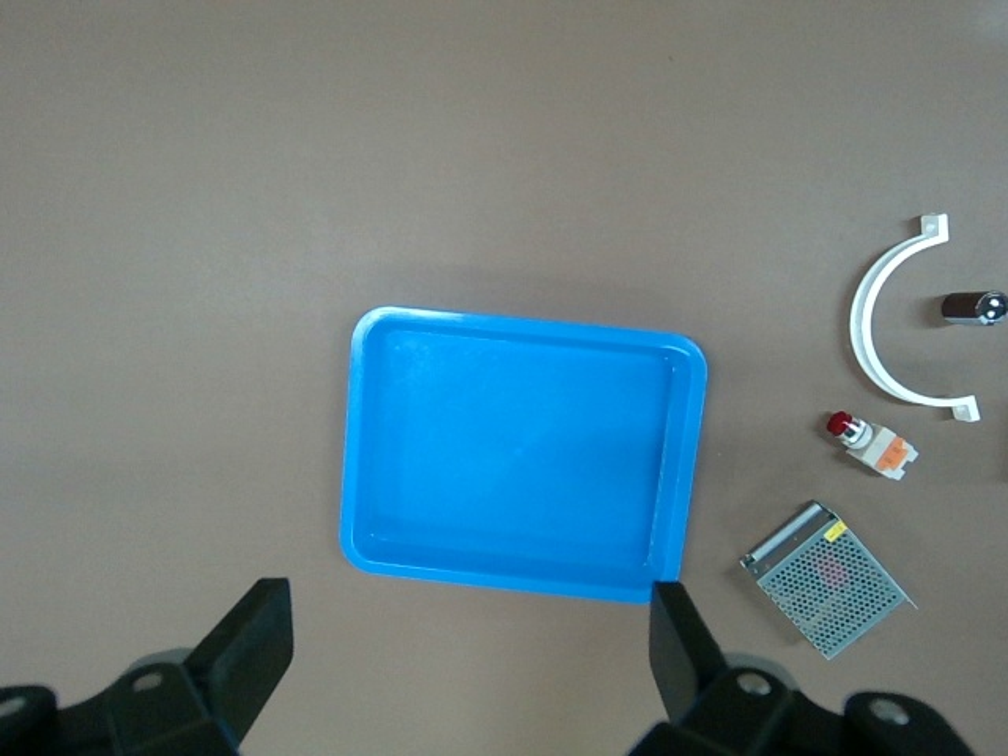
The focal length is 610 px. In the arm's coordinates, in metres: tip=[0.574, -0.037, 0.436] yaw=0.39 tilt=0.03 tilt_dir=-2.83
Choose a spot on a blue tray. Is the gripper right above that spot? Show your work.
Blue tray: at (520, 457)
Where the gripper would land: (513, 409)
Offset right in the image ≈ 0.006 m
Offset up in the image ≈ -0.048 m
Image right, in the arm's axes = (cos(yaw), sin(yaw)) = (cos(0.39), sin(0.39)) = (0.925, 0.380)
Image up, in the arm's axes = (-sin(yaw), cos(yaw)) = (-0.380, 0.925)
Move = offset right × image right + offset up × image up = 0.006 × (0.925, 0.380) + (-0.048) × (-0.380, 0.925) = (0.024, -0.042) m
Target = tip + move = (0.574, -0.037) + (0.024, -0.042) = (0.598, -0.079) m
Distance to move = √(0.024² + (-0.042)²) = 0.048 m
Lined up (within 0.02 m)? 0.048 ≥ 0.02, so no
